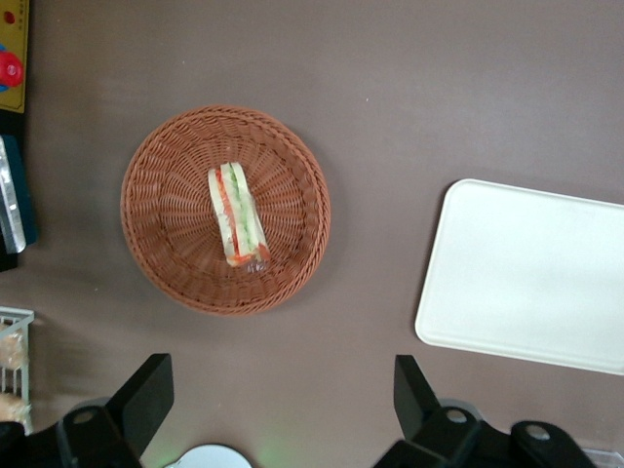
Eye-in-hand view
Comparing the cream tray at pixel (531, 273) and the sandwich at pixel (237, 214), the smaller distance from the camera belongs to the sandwich.
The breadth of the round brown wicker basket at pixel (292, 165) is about 292 mm.
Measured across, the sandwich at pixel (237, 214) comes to 49 mm.
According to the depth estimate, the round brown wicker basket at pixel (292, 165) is 541 mm from the camera.
